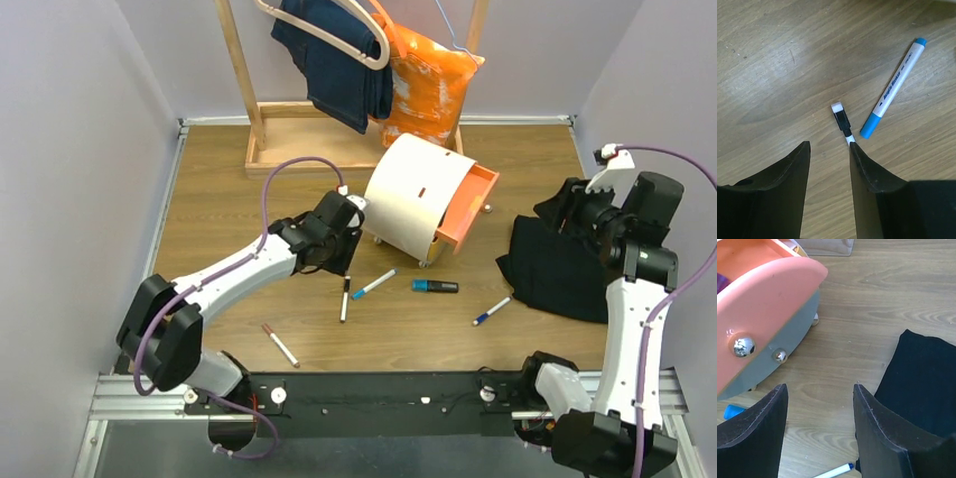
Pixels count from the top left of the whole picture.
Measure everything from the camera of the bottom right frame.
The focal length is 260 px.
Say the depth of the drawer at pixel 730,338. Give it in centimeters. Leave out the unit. 22.0
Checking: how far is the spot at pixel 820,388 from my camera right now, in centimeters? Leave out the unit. 41.8
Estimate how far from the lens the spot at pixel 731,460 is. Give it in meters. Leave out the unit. 0.066
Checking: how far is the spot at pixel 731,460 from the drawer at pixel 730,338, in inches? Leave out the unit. 6.8
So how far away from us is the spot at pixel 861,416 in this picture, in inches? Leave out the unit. 4.5
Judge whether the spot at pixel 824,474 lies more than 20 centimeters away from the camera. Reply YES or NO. YES
